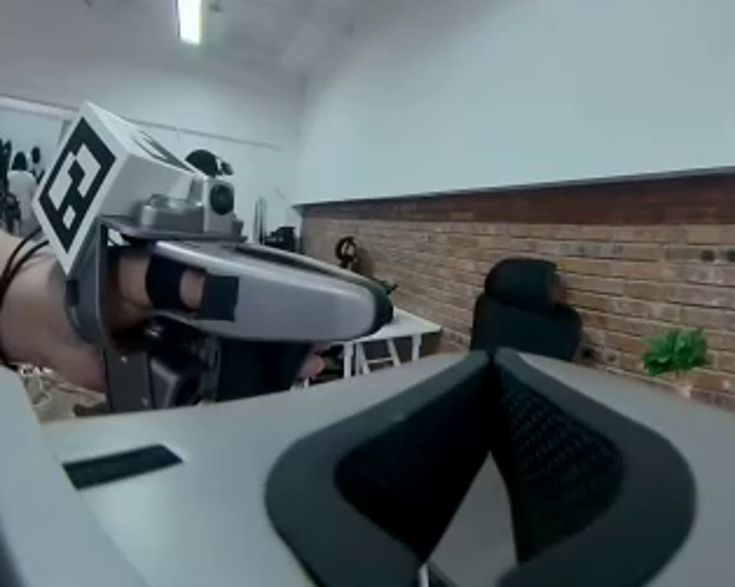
<question>what is distance of point x=424, y=99 to the camera
Answer in feet. Roughly is fine.</question>
<answer>6 feet</answer>
<question>distance camera point x=722, y=291
Answer in feet. Roughly is fine.</question>
<answer>2 feet</answer>
<question>For this image, is the camera closer to point x=394, y=155 or not, when compared with point x=429, y=148?</question>
<answer>no</answer>
